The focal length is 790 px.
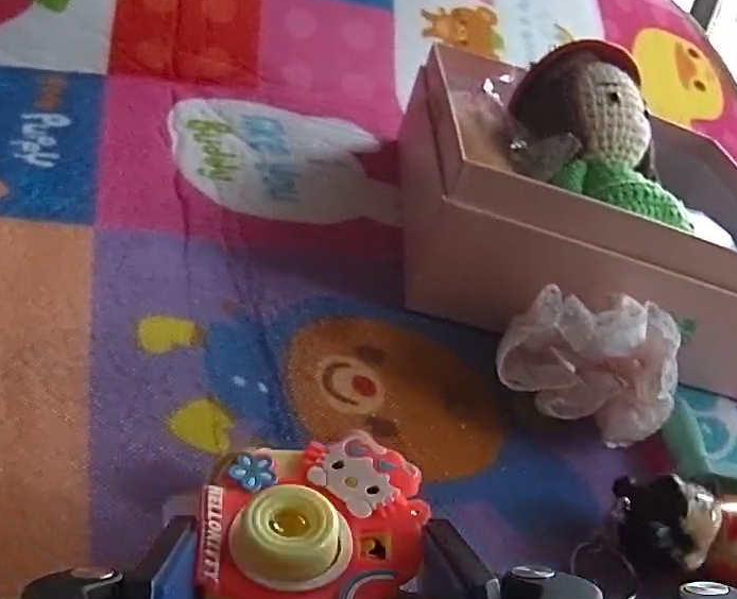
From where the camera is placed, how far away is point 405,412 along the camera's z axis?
0.888 ft

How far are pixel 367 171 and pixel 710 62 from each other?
46.4cm

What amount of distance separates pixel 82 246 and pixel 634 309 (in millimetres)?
210

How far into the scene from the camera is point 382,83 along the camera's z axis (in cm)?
54.3

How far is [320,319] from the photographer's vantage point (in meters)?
0.30

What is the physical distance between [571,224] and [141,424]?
0.18 m

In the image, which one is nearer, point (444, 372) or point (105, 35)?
point (444, 372)

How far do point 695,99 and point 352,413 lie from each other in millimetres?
565

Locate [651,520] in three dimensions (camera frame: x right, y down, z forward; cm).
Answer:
(8.1, 6.1, 20.9)

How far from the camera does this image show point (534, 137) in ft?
1.10

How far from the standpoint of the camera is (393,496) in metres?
0.15

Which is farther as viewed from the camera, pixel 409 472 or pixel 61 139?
pixel 61 139

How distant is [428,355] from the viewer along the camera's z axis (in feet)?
0.99

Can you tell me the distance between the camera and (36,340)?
243mm

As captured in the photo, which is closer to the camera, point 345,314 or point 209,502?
point 209,502

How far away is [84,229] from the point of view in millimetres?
306

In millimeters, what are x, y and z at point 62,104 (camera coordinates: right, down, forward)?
(-166, -109, 406)

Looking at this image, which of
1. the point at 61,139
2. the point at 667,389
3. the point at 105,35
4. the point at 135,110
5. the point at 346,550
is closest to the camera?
the point at 346,550

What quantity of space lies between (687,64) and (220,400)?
619mm

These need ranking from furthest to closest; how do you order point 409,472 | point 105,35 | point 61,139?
1. point 105,35
2. point 61,139
3. point 409,472

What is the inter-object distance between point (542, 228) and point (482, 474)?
0.335 ft

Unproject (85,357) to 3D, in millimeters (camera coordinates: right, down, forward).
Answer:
(-91, 18, 245)

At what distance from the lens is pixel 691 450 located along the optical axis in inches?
10.85
